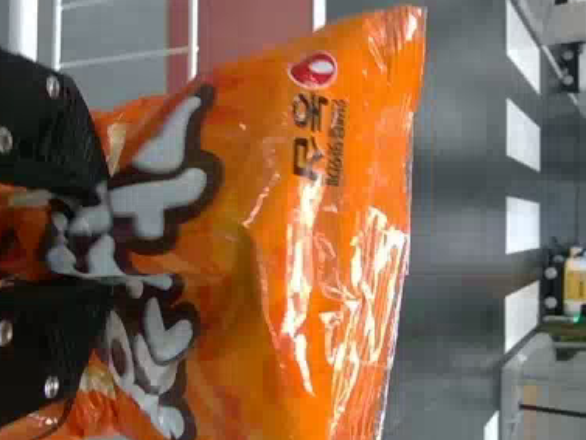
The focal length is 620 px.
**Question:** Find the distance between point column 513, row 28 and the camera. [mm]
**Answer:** 5645 mm from the camera.

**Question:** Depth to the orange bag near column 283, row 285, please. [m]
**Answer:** About 0.148 m from the camera.

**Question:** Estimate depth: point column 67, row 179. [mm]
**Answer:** Maybe 155 mm.

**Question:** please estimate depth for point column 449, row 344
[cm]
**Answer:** 421.4 cm, roughly.

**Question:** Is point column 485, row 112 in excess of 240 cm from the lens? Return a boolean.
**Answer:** true

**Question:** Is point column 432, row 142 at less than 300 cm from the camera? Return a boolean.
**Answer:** false

